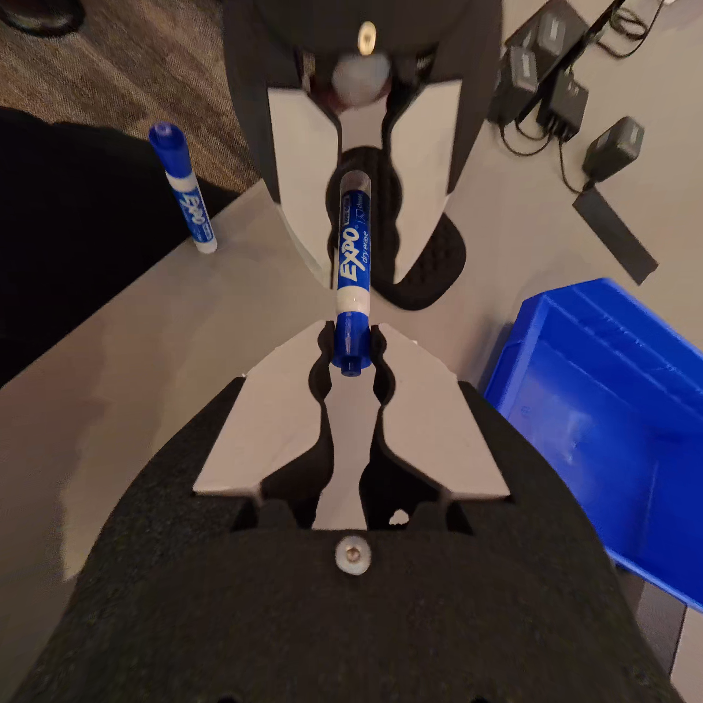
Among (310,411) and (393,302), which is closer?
(310,411)

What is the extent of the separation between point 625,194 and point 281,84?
707 millimetres

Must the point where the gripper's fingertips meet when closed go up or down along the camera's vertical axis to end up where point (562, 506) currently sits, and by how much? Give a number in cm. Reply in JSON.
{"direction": "down", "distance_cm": 4.3}

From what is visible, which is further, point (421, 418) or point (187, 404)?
point (187, 404)

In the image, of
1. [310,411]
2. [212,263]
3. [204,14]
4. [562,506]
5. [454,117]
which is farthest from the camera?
[204,14]

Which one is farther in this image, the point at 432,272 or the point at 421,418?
the point at 432,272

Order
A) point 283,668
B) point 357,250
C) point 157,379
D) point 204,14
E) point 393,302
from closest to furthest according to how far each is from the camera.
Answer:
point 283,668 < point 357,250 < point 157,379 < point 393,302 < point 204,14

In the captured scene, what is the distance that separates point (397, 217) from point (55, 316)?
0.31 metres

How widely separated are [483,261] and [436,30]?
0.30 metres

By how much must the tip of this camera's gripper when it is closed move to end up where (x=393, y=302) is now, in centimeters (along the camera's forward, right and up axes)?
(17.1, 4.3, 4.2)

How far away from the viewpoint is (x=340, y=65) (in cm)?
11.4

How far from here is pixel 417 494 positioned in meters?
0.07

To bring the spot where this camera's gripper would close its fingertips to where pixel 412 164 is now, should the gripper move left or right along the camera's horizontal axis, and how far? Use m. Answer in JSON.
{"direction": "right", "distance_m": 0.026}

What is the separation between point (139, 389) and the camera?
240 millimetres

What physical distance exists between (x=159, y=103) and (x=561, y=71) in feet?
3.95

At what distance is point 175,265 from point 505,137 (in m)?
0.53

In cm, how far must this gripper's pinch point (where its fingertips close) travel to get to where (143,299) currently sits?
21.2

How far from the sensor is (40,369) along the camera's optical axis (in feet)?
0.73

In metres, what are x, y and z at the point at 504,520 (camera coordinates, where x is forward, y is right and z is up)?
(0.058, 0.030, -0.033)

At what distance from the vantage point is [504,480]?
6.5 centimetres

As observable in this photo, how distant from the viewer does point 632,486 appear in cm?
36.2

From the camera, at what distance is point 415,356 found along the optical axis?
0.10m

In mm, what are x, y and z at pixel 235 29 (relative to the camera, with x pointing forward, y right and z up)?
(99, -39, 108)

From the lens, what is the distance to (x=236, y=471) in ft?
0.21

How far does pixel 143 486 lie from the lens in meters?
0.06

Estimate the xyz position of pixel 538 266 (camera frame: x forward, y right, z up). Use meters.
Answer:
(0.387, 0.245, 0.111)

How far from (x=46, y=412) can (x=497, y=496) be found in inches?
11.96
